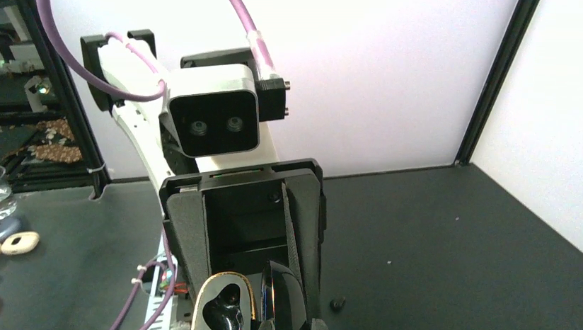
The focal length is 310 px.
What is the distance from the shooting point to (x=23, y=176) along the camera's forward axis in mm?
759

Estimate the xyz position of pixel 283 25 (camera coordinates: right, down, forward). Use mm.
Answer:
(-17, -292, 643)

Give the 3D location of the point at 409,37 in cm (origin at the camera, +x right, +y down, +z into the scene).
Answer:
(27.1, -29.2, 70.7)

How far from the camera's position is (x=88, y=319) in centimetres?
46.9

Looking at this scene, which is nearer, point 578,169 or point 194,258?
point 194,258

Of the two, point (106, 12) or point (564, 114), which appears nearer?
point (106, 12)

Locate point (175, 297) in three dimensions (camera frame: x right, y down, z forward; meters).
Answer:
(-0.192, 0.220, 0.501)

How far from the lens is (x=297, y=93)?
732 millimetres

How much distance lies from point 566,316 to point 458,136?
51.1cm

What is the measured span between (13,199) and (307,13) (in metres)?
0.754

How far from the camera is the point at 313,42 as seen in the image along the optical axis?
67.3 cm

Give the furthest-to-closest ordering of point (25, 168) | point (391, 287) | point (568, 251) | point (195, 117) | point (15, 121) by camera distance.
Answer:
point (15, 121) > point (25, 168) > point (568, 251) > point (391, 287) > point (195, 117)

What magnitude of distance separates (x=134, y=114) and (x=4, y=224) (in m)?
0.422

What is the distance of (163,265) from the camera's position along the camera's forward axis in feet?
1.826

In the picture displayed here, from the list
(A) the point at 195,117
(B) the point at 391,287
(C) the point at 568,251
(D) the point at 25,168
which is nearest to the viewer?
(A) the point at 195,117

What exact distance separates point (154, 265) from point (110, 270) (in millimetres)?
78

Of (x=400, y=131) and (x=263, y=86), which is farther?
(x=400, y=131)

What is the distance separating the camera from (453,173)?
849mm

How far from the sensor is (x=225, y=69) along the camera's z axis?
0.150 meters

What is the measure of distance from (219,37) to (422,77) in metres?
0.499

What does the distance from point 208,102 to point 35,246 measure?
0.658 meters

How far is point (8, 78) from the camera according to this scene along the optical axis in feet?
3.828

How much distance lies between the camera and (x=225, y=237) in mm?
191
